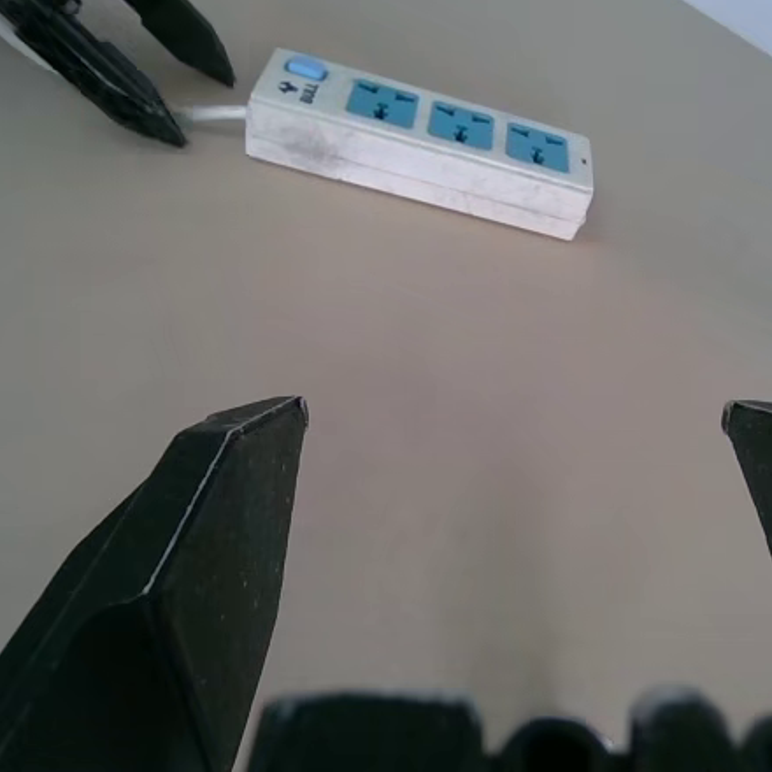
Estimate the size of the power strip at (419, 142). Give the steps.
Physical size ≈ 17.3 cm
Opposite edges: (252, 99), (591, 188)
Size in the image = √((591 − 252)² + (188 − 99)²) = 350 px
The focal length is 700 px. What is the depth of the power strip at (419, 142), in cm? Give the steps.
Distance from the camera = focal length × physical size / size in the image = 700 × 17.3 / 350 = 34.6 cm
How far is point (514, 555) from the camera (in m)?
0.252
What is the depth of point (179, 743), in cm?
6.3
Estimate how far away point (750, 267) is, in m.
0.413
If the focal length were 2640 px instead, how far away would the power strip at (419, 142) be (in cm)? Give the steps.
Distance from the camera = focal length × physical size / size in the image = 2640 × 17.3 / 350 = 130.5 cm
